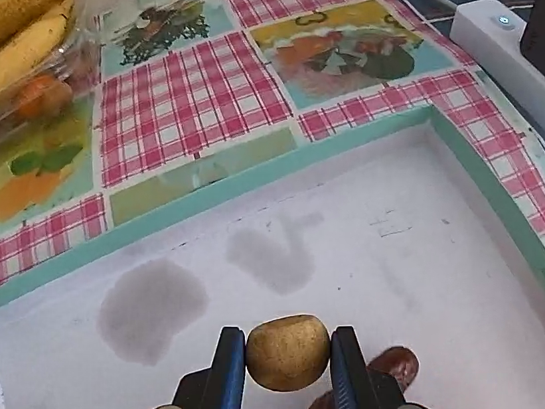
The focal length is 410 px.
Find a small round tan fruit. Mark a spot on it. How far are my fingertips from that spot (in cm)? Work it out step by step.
Where the fingertips would meet: pixel (286, 346), depth ≈ 12.9 cm
Small round tan fruit: pixel (286, 352), depth ≈ 11.4 cm
Forward = object depth - fingertip depth = 11.4 - 12.9 = -1.5 cm
Right of the fingertips ≈ 0.0 cm
Down from the fingertips ≈ -0.3 cm
Straight-line distance = √(forward² + right² + down²) = √((-1.5)² + 0.0² + (-0.3)²) = 1.5 cm
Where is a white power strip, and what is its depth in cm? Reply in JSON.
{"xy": [485, 28], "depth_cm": 23.4}
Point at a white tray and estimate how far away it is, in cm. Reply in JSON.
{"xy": [371, 229], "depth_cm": 19.9}
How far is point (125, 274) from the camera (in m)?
0.20
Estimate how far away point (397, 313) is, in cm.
17.9
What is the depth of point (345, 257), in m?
0.20
